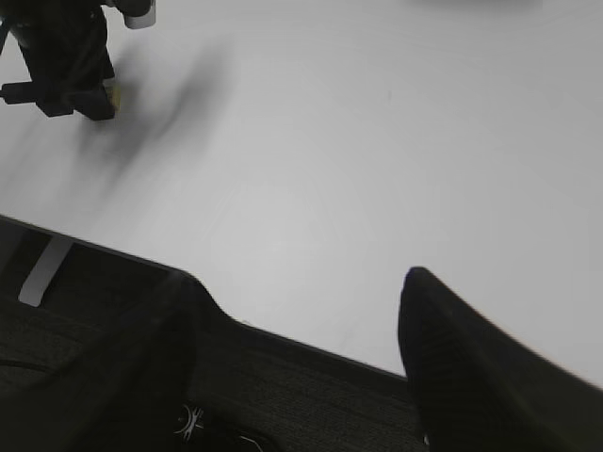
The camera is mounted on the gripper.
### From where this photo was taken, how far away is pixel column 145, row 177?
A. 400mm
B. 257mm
A

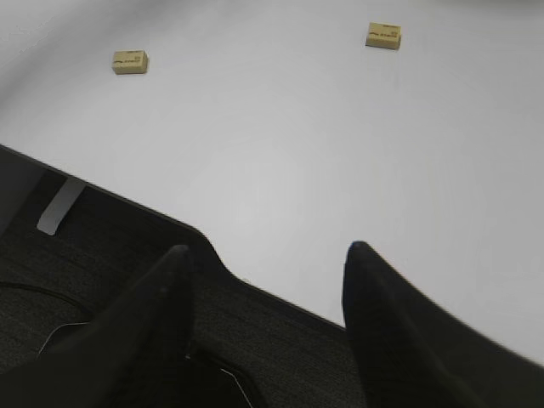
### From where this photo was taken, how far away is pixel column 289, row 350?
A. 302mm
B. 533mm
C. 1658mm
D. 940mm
D

